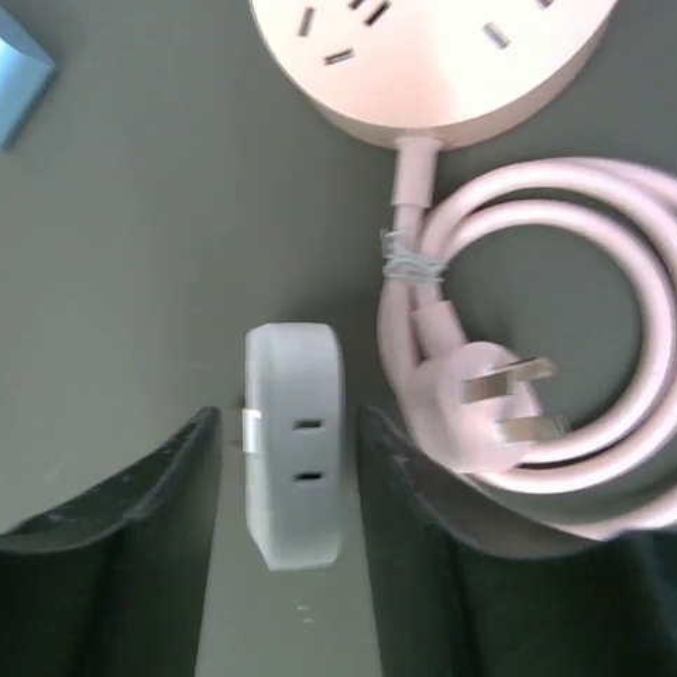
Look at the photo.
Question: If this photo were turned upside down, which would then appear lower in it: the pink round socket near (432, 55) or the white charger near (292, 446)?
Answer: The pink round socket

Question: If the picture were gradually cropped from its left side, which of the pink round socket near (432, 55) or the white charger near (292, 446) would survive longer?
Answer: The pink round socket

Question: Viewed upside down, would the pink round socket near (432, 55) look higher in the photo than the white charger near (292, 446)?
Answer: No

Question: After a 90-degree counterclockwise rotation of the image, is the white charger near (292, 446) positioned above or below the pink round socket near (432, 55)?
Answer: Below

